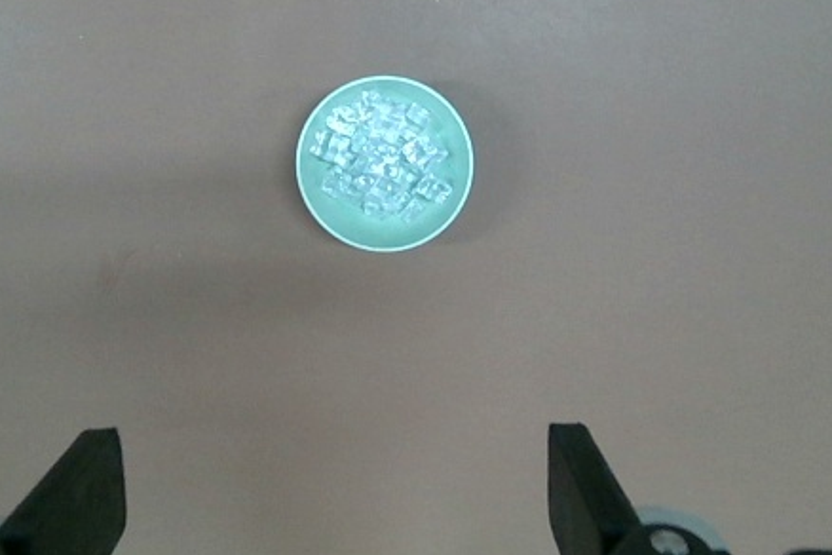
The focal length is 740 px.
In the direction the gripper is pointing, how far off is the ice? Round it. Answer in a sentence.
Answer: The along-axis distance from the fingertips to the ice works out to 43 cm.
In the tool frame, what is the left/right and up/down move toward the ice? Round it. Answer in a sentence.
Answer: The gripper is lined up with the ice once it moves 2 cm right and 2 cm up.
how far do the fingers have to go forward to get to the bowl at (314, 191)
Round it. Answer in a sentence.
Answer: In the pointing direction, the distance still to close between the jaws and the bowl is 42 cm.
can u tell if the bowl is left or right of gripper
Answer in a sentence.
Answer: From the hand's current position, the bowl is to the left.
